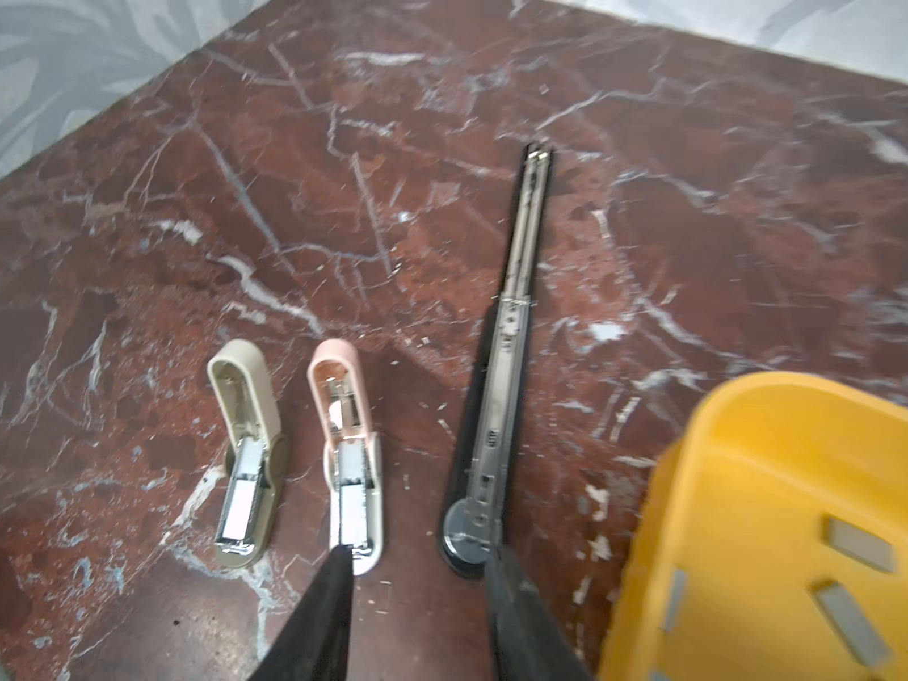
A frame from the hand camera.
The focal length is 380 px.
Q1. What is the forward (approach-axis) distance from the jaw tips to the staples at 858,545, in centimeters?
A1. 5.9 cm.

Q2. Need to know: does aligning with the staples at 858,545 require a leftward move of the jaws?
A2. no

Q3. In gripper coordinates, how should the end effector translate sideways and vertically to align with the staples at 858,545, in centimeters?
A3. 21.4 cm right; 7.6 cm down.

